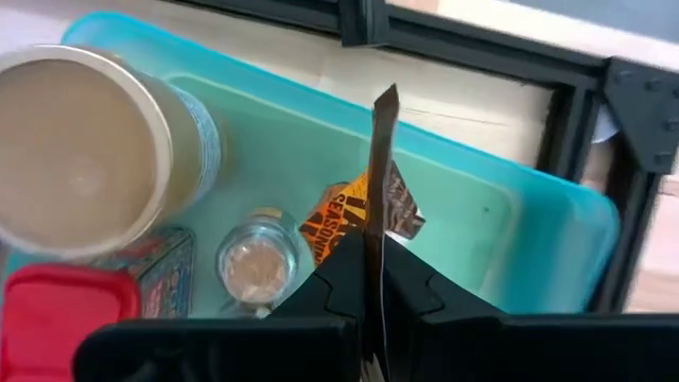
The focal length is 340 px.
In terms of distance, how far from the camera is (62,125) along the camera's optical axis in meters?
0.094

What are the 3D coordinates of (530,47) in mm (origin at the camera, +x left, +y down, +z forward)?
(-112, -81, 198)

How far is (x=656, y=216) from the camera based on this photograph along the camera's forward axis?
9.26 inches

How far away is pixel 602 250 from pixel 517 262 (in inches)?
2.05

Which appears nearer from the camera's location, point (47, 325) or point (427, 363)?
point (427, 363)

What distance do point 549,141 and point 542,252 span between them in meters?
0.070

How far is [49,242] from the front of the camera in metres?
0.097

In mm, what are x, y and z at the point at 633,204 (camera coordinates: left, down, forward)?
(-189, 11, 218)

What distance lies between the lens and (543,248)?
20.7 cm

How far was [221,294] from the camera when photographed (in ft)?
0.715

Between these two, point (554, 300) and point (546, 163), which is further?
point (546, 163)

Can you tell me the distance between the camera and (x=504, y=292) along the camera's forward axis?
22.8 centimetres

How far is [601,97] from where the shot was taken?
203mm

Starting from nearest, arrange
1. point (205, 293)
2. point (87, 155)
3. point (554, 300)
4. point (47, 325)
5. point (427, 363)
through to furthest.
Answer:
point (427, 363)
point (87, 155)
point (47, 325)
point (554, 300)
point (205, 293)

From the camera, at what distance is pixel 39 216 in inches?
3.82

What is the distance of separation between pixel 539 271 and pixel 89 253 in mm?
222

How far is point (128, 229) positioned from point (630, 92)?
0.263 meters
